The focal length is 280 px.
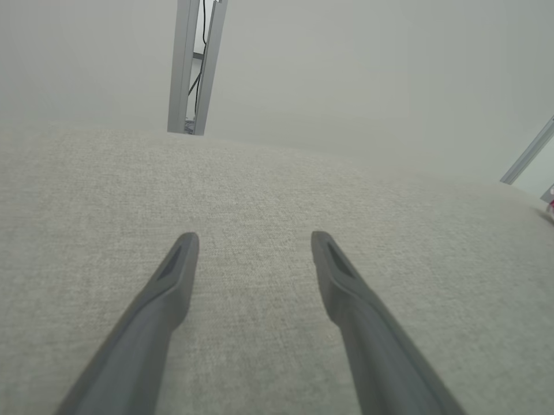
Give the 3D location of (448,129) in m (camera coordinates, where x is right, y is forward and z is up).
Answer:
(0.426, 0.732, 0.194)

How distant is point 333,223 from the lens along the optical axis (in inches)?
7.36

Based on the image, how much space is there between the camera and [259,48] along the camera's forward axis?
496mm

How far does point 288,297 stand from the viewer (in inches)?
4.89

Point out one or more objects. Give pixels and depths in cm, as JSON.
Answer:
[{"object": "metal post", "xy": [193, 64], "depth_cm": 47.8}]

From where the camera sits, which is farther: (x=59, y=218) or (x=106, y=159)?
(x=106, y=159)

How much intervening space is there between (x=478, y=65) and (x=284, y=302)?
770mm

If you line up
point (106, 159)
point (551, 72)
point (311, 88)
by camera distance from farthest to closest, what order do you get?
point (551, 72) → point (311, 88) → point (106, 159)

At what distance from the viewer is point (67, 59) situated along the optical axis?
40.9 centimetres

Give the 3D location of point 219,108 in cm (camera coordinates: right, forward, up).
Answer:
(-10.9, 53.7, 18.7)

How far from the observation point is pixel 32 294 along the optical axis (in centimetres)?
9.0

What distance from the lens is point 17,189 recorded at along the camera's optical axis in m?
0.131

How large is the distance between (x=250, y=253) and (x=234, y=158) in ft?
0.380

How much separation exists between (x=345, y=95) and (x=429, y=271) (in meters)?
0.502

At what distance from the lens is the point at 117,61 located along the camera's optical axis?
0.433 m

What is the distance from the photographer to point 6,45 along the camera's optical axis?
1.224ft

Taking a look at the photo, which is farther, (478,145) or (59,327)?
(478,145)

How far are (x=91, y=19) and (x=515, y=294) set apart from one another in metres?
0.572
